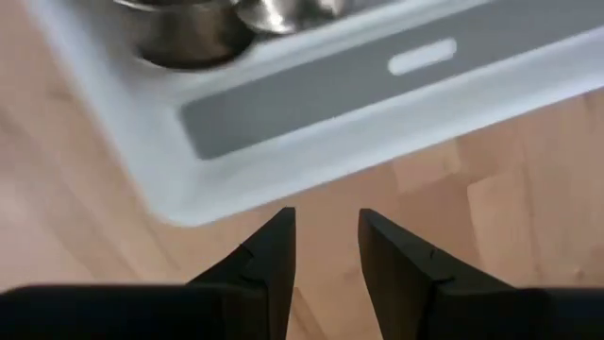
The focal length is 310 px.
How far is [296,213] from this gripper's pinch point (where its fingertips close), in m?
0.10

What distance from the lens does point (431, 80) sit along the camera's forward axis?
0.606ft

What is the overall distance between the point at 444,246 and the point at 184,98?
214 mm

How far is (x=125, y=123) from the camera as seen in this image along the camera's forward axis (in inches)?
5.52

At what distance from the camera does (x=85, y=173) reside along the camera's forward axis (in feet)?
0.59

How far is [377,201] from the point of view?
21.4 cm

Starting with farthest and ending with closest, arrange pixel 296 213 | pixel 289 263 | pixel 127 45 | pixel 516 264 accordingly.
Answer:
pixel 516 264 > pixel 296 213 > pixel 127 45 > pixel 289 263

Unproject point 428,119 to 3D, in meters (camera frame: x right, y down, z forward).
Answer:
(0.070, -0.027, 0.165)

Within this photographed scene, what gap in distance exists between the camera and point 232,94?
6.82 inches

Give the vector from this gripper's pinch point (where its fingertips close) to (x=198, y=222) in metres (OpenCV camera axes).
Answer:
(-0.060, 0.007, 0.040)

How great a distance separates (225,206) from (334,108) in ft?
0.29

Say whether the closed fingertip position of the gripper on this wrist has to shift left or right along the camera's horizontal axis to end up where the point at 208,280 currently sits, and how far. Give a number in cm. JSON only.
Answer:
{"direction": "left", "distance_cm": 2.8}

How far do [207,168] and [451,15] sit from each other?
0.552 ft

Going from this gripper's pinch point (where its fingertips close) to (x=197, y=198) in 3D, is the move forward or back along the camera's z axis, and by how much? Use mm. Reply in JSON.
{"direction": "forward", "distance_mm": 53}

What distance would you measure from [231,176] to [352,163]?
71mm

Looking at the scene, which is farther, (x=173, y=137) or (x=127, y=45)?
(x=173, y=137)

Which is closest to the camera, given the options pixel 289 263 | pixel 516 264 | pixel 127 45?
pixel 289 263

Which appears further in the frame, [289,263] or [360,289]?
[360,289]

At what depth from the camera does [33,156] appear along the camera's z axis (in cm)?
17.4

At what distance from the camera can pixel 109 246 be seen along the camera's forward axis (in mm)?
200

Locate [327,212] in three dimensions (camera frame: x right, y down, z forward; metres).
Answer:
(0.019, 0.030, 0.212)

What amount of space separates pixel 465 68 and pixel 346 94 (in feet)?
0.24

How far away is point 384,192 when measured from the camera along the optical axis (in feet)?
0.70

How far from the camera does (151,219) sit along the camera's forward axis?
19.7 centimetres

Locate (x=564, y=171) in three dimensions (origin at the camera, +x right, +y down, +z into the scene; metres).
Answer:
(0.199, 0.001, 0.227)

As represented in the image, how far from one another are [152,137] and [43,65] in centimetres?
7.1

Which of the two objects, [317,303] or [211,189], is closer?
[211,189]
